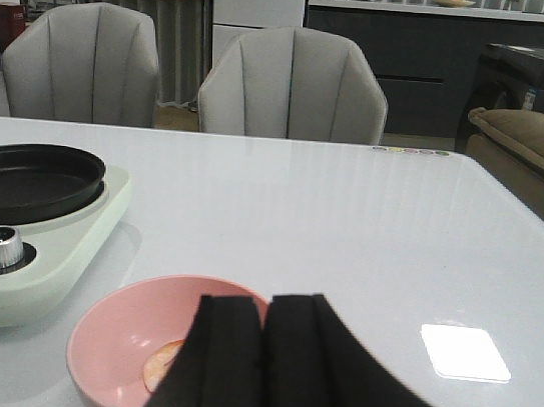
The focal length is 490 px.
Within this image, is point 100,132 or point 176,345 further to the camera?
point 100,132

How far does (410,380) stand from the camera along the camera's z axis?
14.73 inches

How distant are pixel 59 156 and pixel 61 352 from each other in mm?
249

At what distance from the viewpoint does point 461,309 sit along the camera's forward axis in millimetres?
464

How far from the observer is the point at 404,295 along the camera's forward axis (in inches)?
18.80

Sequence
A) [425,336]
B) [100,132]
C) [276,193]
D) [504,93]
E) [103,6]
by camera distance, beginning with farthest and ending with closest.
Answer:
[504,93]
[103,6]
[100,132]
[276,193]
[425,336]

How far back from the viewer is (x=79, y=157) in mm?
534

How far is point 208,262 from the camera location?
19.70 inches

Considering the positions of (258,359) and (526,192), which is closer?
(258,359)

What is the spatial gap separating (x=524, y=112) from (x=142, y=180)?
4.309ft

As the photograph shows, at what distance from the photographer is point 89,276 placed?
1.505 feet

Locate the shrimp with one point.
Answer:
(161, 365)

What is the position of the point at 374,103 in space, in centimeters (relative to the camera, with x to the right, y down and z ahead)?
(25.3, -24.8, 123.2)

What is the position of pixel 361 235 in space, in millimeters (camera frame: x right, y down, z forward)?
(104, 38, 584)

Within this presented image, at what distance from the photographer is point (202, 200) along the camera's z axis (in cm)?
63.8

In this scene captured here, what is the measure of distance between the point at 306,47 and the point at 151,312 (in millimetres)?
1107

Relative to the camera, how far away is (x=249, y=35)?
130.7cm

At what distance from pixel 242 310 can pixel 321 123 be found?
125.3cm
